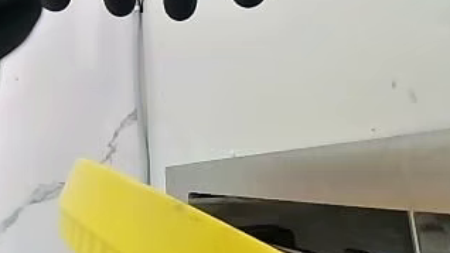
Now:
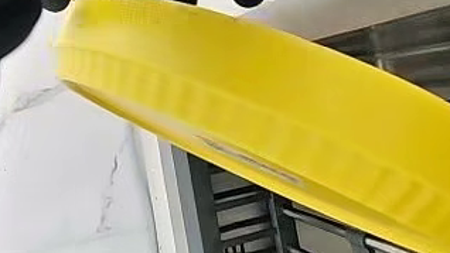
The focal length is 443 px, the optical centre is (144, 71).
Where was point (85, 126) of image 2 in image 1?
hidden
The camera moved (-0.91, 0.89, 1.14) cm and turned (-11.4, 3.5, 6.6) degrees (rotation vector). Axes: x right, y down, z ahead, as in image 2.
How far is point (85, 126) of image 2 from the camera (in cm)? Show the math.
In image 1: hidden, so can't triangulate
Estimated depth ≈ 46.6 cm
